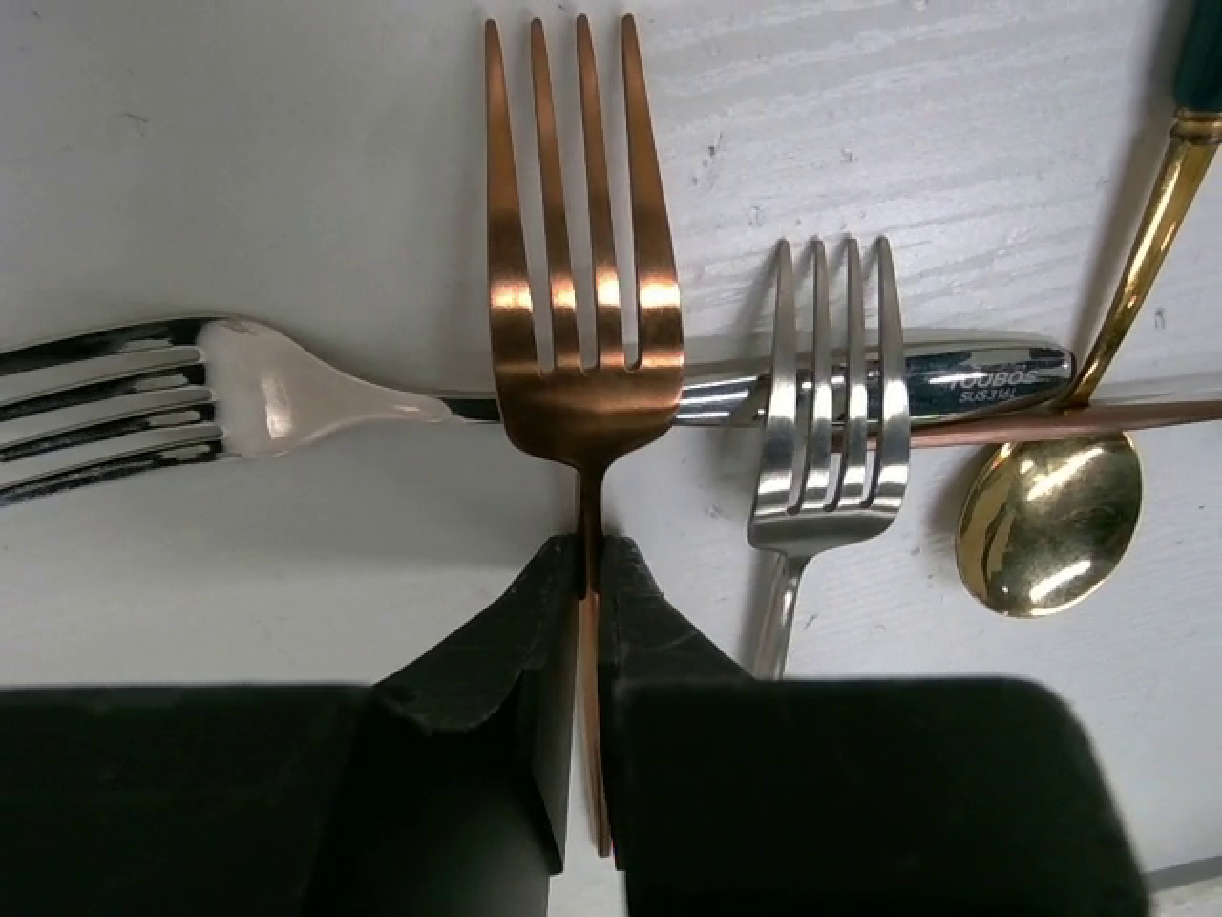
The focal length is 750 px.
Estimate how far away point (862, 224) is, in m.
0.12
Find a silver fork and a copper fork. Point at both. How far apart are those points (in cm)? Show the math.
Silver fork: pixel (812, 511), depth: about 13.4 cm
Copper fork: pixel (575, 415), depth: about 11.5 cm
Gap across the image: about 4.4 cm
Depth gap = 13.4 - 11.5 = 1.9 cm
Total distance = sqrt(gap across the image^2 + depth gap^2) = sqrt(4.4^2 + 1.9^2) = 4.8 cm
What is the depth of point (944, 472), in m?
0.15
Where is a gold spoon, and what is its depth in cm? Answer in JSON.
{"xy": [1054, 507], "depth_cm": 15.0}
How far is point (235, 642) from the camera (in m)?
0.15
